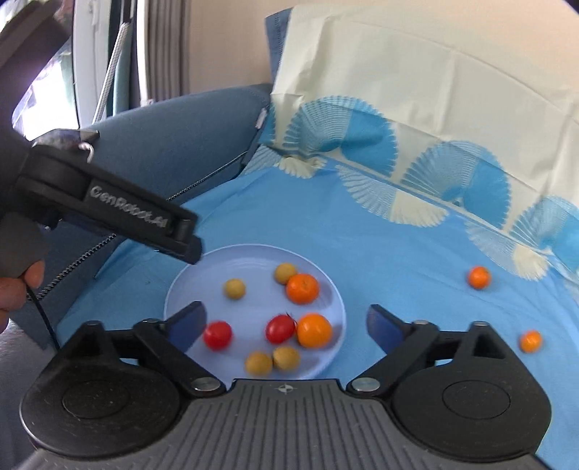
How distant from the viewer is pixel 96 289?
28.1 cm

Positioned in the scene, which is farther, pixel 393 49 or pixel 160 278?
pixel 393 49

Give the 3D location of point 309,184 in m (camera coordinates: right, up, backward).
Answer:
(0.043, 0.115, -0.525)

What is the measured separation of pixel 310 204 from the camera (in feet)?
1.558

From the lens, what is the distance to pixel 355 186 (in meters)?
0.529

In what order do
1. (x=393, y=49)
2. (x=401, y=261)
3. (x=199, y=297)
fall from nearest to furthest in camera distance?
(x=199, y=297) → (x=401, y=261) → (x=393, y=49)

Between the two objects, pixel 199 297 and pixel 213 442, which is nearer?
pixel 213 442

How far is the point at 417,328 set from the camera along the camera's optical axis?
3.48 inches

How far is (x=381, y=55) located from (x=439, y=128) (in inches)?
7.76

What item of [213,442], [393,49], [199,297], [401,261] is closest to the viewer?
[213,442]

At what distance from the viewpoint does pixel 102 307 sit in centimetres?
26.2

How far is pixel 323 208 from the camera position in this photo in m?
0.471

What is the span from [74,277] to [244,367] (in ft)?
0.794

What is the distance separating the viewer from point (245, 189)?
0.484 m

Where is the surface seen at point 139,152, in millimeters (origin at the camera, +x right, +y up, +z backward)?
(-209, 128, -326)

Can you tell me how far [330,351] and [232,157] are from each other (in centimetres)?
42.6

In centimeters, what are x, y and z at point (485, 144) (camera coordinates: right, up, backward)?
(41.8, 21.0, -43.2)

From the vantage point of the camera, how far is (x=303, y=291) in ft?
0.989

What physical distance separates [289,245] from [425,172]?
13.77 inches

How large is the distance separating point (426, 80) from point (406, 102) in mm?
71

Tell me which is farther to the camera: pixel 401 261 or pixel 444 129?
pixel 444 129

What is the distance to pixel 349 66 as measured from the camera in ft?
1.577

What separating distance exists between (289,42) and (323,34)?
0.087 m
